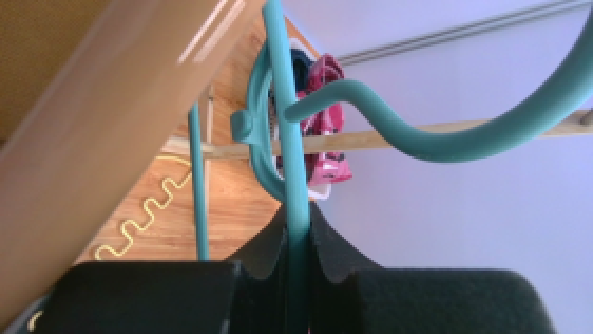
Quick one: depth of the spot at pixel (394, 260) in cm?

85.3

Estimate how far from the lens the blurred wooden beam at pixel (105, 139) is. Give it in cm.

5.5

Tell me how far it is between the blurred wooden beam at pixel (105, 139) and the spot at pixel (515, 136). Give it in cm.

9.3

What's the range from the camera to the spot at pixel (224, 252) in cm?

62.4

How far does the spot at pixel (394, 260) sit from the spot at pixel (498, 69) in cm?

60.8

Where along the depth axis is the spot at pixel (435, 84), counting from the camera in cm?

90.9

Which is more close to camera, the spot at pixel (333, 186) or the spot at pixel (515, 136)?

spot at pixel (515, 136)

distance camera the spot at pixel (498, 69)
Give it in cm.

83.0

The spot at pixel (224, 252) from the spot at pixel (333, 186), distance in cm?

47.8

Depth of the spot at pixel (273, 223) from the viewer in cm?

11.4

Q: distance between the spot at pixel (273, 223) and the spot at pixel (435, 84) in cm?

94.1

